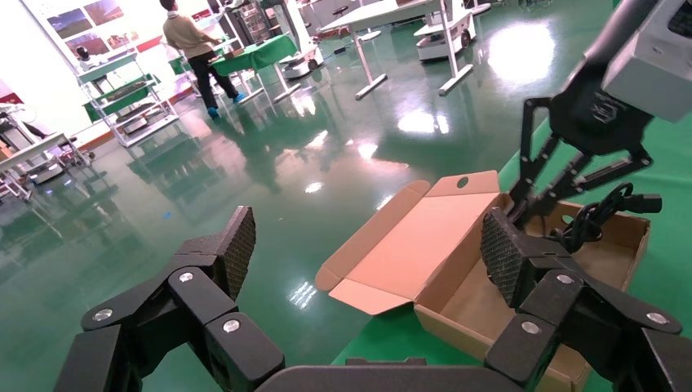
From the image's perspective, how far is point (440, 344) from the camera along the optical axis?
18.68 inches

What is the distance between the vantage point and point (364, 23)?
3932 mm

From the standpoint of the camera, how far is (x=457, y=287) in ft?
1.710

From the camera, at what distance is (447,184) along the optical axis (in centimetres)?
71.2

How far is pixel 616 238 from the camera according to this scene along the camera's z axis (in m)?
0.488

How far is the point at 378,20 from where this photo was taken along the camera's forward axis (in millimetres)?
3812

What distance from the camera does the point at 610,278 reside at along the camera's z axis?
463 mm
